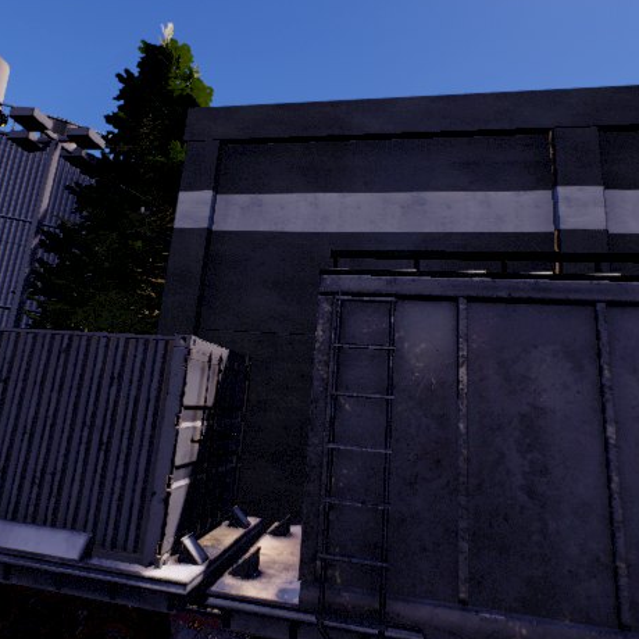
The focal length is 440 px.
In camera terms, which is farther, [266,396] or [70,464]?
[266,396]

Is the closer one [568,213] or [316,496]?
[316,496]

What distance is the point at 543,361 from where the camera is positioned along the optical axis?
4594mm

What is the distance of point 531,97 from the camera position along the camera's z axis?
10275 mm

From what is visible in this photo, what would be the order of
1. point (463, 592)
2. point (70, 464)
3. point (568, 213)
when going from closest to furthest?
point (463, 592) < point (70, 464) < point (568, 213)

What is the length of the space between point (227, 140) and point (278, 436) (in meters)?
7.58

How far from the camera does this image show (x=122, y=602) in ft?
16.6

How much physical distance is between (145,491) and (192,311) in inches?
227

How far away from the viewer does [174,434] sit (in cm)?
536

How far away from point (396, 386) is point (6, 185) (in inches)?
650

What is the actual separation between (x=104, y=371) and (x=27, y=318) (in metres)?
11.6

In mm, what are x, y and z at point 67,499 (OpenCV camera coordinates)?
(-3103, 2197, 5503)

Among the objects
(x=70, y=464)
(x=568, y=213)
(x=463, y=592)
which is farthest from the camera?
(x=568, y=213)

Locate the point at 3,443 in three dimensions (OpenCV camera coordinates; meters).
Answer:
(-4.11, 1.60, 5.75)

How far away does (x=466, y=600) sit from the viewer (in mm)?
4267

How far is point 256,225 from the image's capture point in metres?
11.0

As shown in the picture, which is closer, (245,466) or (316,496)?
(316,496)

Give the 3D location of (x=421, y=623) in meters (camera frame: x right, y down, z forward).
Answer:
(0.94, 2.79, 4.30)

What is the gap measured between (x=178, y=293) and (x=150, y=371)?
212 inches

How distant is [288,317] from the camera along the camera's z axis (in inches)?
410

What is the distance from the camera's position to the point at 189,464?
19.4 ft

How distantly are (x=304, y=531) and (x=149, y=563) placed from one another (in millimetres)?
1957

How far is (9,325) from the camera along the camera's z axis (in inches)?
415
